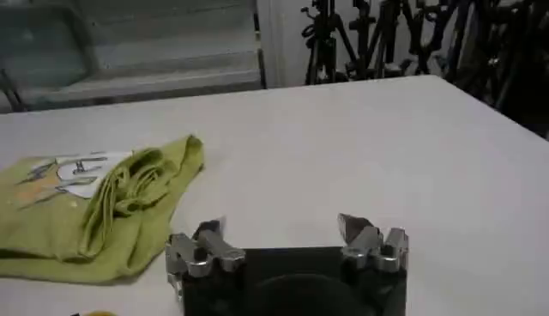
Input: What's the distance to the point at 92,82 from the camera position?
A. 2.512 metres B. 3.533 metres C. 1.271 metres D. 1.787 metres
Output: C
Input: Give me the range from the camera to the shirt @ 95,207.
A. 0.399 metres B. 0.277 metres
Output: B
Input: How much distance separates the camera from the point at 323,153?
A. 0.385 metres B. 0.612 metres
Output: A
Input: Compare the point at 245,213 with the point at 350,37: which one is closer to the camera?
A. the point at 350,37 B. the point at 245,213
Output: B
Input: Along the optical axis, what's the offset from the point at 504,208 to the point at 213,189?
A. 0.079 metres B. 0.118 metres
Output: A
Input: For the log: distance between the shirt @ 95,207 and the point at 350,37?
A. 1.357 metres B. 2.113 metres
Output: A
